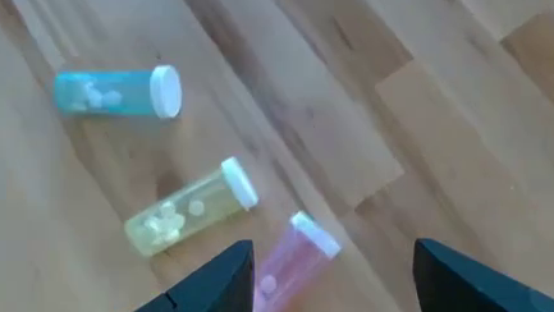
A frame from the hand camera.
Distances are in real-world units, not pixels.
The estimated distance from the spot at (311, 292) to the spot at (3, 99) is 21.1 centimeters.
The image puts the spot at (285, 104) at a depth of 23.5 centimeters.
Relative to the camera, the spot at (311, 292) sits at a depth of 20.5 centimeters.
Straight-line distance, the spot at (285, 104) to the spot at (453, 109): 9.2 centimeters.
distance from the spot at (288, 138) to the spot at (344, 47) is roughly 6.3 centimeters
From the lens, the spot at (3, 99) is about 25.4 centimeters away.
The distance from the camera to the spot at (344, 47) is 24.1 centimeters.
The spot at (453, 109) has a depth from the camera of 22.4 centimeters.
